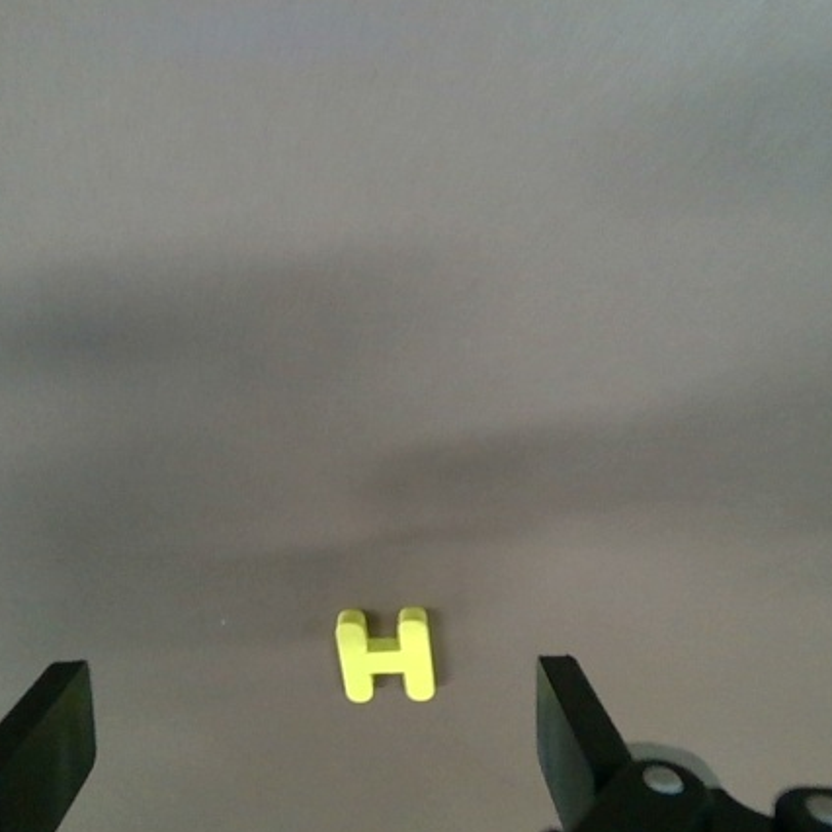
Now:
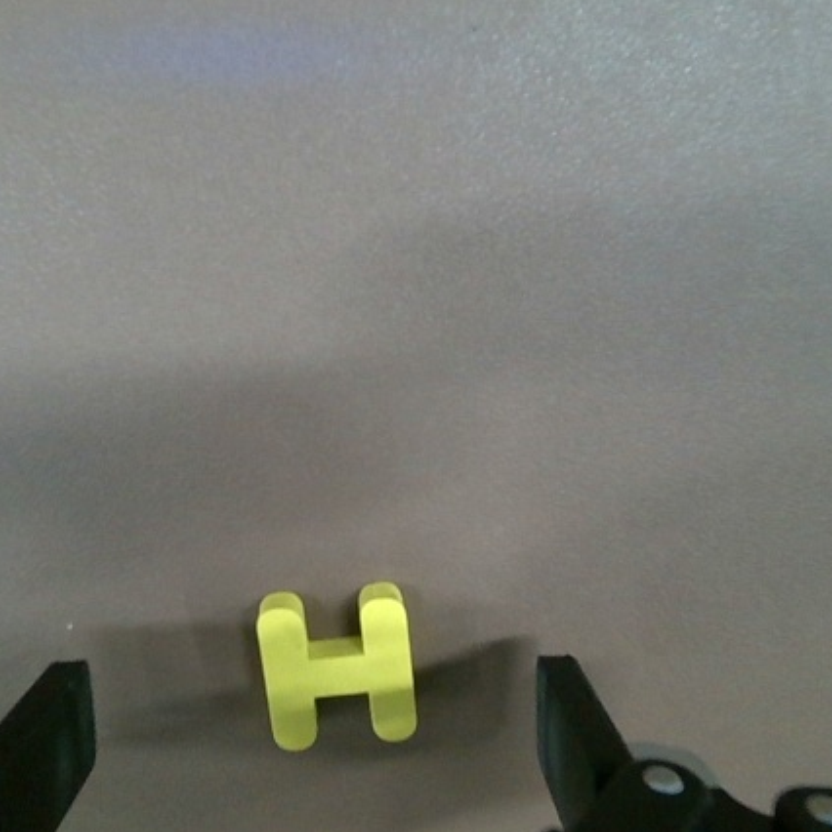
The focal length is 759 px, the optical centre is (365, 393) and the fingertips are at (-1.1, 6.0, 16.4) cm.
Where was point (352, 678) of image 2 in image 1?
[393, 662]
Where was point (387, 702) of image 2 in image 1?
[418, 679]
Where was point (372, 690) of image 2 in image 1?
[406, 671]
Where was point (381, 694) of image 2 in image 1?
[413, 674]
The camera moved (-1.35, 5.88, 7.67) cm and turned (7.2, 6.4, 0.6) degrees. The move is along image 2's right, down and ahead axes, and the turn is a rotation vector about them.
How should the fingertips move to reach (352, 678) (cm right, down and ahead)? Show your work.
In image 1: (393, 662)
Lens distortion: small
Without the rotation = (393, 662) rotated by (-7.2, -6.4, -0.6) degrees = (311, 776)
Parallax in y = 776 − 678 = 98 px
Pixels from centre = 776 − 393 = 383 px
Depth = (focal length × move down − pixels from centre × move ahead) / parallax = (759 × 5.88 − 383 × 7.67) / 98 = (4462.92 − 2937.61) / 98 = 1525.31 / 98 = 15.6 cm
Right of the camera = (x − centre x) × depth / focal length = (352 − 365) × 15.6 / 759 = -0.3 cm
Down from the camera = (y − centre y) × depth / focal length = (678 − 393) × 15.6 / 759 = 5.9 cm
Offset = (right, down, depth) − fingertips = (-0.3, 5.9, 15.6) − (-1.1, 6.0, 16.4) = (0.8, -0.1, -0.8) cm
Would closing now pinch that exact spot? yes
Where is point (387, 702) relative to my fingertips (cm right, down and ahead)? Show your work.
In image 1: (418, 679)
Lens distortion: small
Without the rotation = (418, 679) rotated by (-7.2, -6.4, -0.6) degrees = (337, 793)
Parallax in y = 793 − 702 = 91 px
Pixels from centre = 793 − 393 = 400 px
Depth = (focal length × move down − pixels from centre × move ahead) / parallax = (759 × 5.88 − 400 × 7.67) / 91 = (4462.92 − 3068) / 91 = 1394.92 / 91 = 15.3 cm
Right of the camera = (x − centre x) × depth / focal length = (387 − 365) × 15.3 / 759 = 0.4 cm
Down from the camera = (y − centre y) × depth / focal length = (702 − 393) × 15.3 / 759 = 6.2 cm
Offset = (right, down, depth) − fingertips = (0.4, 6.2, 15.3) − (-1.1, 6.0, 16.4) = (1.5, 0.2, -1.1) cm
Would closing now pinch that exact spot? yes
